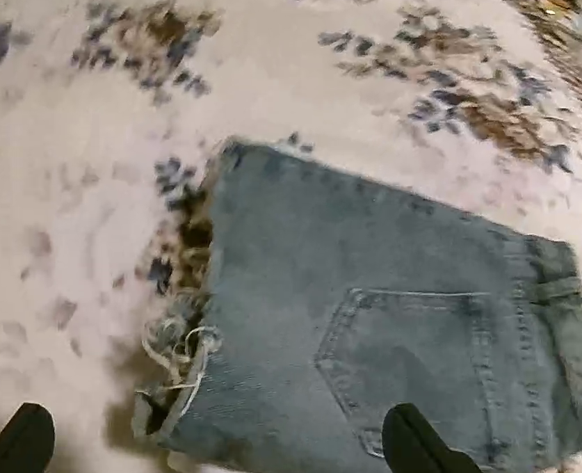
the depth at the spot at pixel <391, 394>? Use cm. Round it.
25 cm

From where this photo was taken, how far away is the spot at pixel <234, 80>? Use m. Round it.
0.48 m

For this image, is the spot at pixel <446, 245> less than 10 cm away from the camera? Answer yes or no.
No

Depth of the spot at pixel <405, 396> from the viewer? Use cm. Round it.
25 cm

